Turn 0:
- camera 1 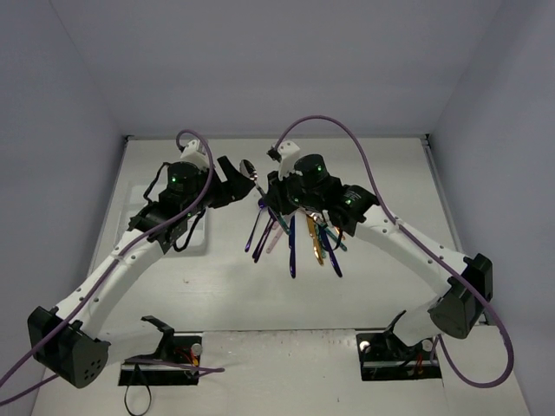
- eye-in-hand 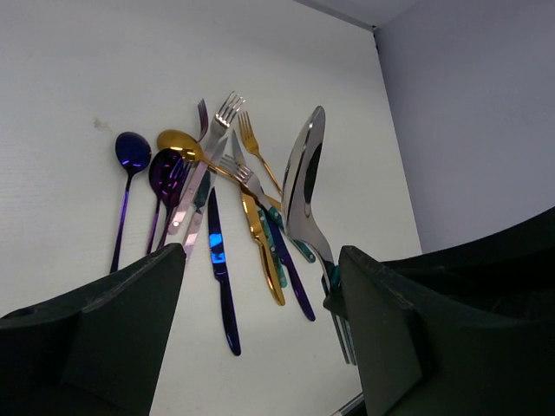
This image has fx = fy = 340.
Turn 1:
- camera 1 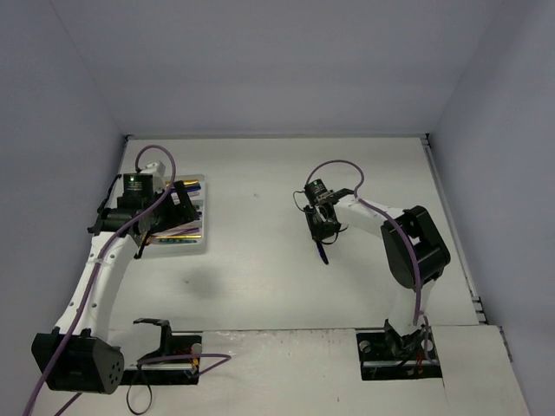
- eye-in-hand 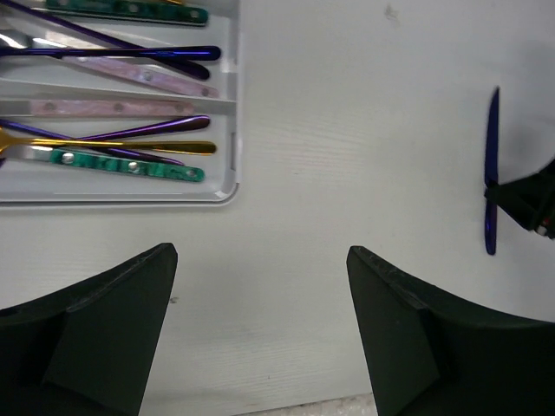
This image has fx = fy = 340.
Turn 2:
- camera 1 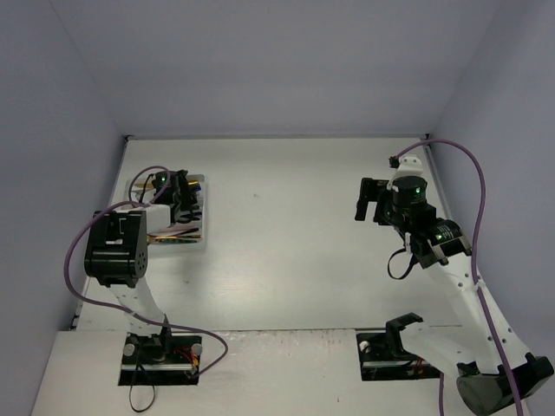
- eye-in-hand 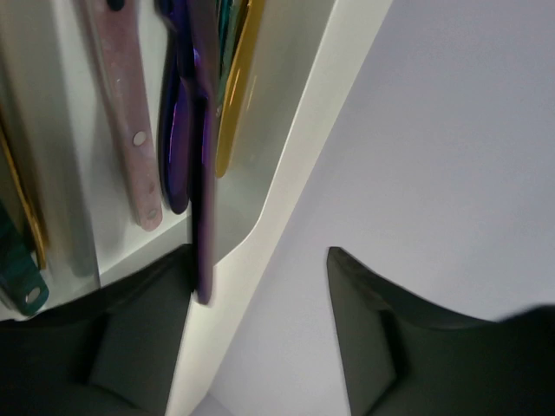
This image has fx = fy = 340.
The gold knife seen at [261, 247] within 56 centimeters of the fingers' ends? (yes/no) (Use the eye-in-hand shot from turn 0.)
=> yes
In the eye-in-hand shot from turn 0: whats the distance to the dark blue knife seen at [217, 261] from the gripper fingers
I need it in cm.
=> approximately 28.5 centimeters
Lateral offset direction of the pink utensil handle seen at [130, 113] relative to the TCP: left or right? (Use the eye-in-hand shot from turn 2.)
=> left
